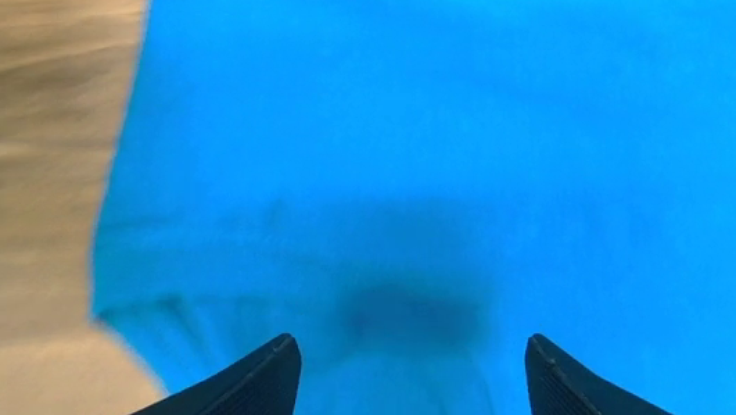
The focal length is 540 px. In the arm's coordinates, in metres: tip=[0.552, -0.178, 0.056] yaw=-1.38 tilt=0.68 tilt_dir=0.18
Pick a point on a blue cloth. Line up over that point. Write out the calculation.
Blue cloth: at (417, 153)
Going straight down, the gripper lands at: (411, 321)
Gap right in the picture ≈ 0.002 m
Gap up in the picture ≈ 0.052 m
Picture right, in the arm's axes = (cos(yaw), sin(yaw)) = (cos(-1.38), sin(-1.38)) = (0.190, -0.982)
Picture up, in the arm's axes = (-sin(yaw), cos(yaw)) = (0.982, 0.190)
Move = gap right × picture right + gap up × picture up = 0.002 × (0.190, -0.982) + 0.052 × (0.982, 0.190) = (0.051, 0.008) m
Target = tip + move = (0.552, -0.178) + (0.051, 0.008) = (0.603, -0.170) m
Distance to move = √(0.051² + 0.008²) = 0.052 m
Already lined up (within 0.02 m)? 0.052 ≥ 0.02, so no
